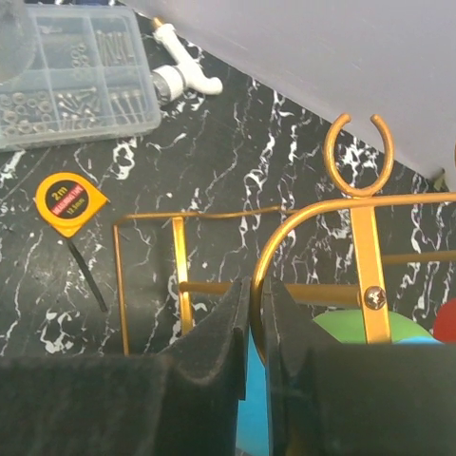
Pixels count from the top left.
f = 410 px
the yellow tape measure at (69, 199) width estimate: 6 centimetres.
